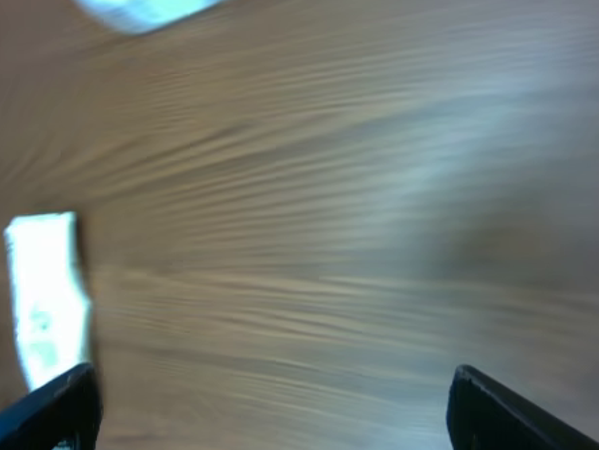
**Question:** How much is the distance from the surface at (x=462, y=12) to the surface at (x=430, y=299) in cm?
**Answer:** Just about 18.5 cm.

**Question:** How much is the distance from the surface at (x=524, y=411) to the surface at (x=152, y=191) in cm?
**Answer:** Just about 35.7 cm.

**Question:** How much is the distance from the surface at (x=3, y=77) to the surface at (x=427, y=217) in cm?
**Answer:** Just about 44.8 cm.

